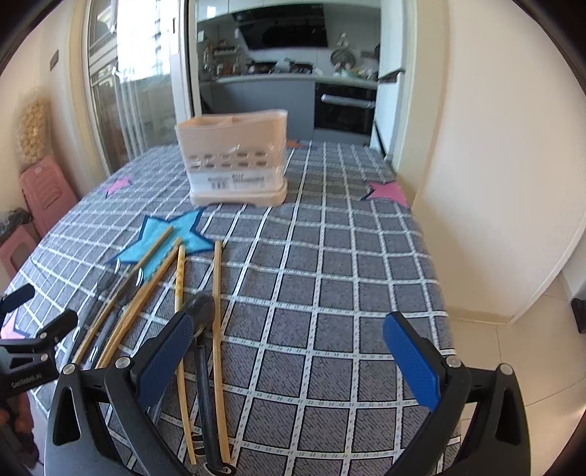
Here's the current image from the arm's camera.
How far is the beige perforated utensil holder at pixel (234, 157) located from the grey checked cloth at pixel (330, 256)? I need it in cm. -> The distance is about 17.7 centimetres.
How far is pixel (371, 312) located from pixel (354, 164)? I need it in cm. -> The distance is about 36.5 centimetres.
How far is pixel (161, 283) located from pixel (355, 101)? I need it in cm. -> The distance is about 192.5 centimetres.
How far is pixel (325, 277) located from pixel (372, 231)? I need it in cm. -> The distance is about 10.6 centimetres.
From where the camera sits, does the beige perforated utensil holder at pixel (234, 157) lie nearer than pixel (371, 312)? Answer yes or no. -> No
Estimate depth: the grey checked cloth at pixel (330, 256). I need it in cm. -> I'd say 25.0 centimetres.
